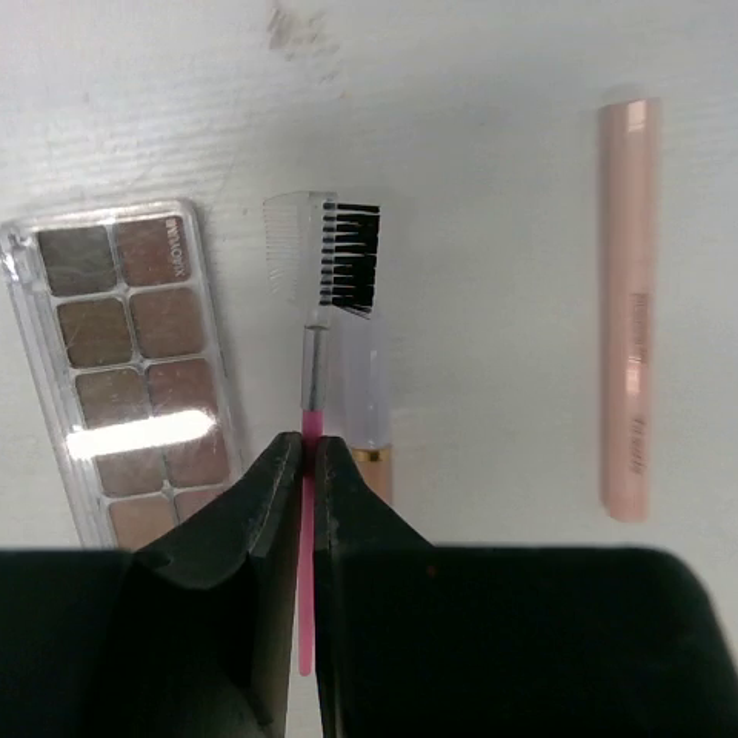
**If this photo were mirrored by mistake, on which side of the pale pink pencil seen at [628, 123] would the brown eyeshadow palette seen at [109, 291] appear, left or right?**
Right.

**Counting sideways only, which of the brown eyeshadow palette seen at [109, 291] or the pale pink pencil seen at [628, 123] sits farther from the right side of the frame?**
The brown eyeshadow palette.

